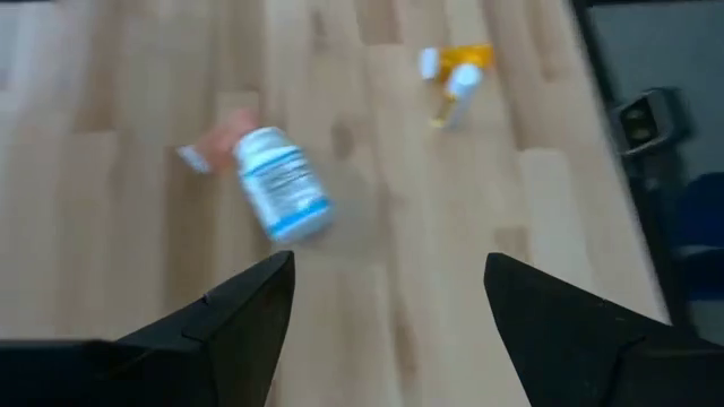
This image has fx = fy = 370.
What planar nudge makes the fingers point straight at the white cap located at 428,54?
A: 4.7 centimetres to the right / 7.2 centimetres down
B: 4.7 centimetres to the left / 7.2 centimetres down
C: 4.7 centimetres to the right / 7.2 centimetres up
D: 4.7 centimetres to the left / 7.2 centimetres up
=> C
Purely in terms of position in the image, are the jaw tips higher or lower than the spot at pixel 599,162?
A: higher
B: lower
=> B
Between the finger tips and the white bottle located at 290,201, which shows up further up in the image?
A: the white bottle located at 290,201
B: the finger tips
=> A
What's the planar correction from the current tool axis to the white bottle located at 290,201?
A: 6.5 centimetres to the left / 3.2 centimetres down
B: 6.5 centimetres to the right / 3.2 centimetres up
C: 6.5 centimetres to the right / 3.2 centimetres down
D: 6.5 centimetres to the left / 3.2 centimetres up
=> A
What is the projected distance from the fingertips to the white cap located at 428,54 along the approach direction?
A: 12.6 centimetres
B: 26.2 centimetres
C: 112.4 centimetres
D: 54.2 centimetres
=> B
